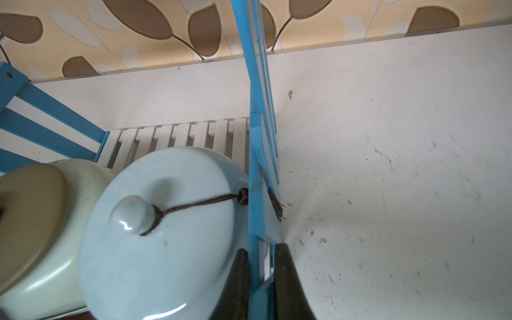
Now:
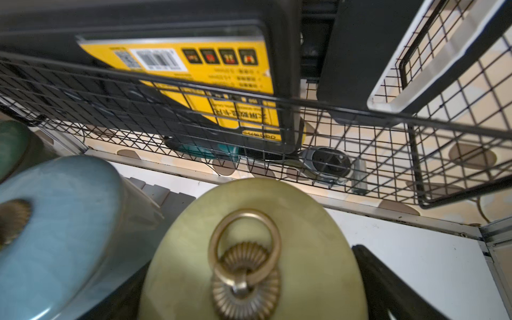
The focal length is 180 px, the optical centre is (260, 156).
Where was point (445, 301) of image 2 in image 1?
out of view
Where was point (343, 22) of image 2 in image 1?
out of view
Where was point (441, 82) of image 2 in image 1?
out of view
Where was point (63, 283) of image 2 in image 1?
out of view
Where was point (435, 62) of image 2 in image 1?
out of view
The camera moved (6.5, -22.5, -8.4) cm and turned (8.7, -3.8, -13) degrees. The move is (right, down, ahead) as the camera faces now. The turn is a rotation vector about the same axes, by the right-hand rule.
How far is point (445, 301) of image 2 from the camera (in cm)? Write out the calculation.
Same point in image 1: out of view, so can't triangulate
Estimated depth ≈ 33.5 cm
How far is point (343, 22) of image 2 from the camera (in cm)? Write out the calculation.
Same point in image 1: out of view, so can't triangulate
Estimated depth ≈ 9.9 cm
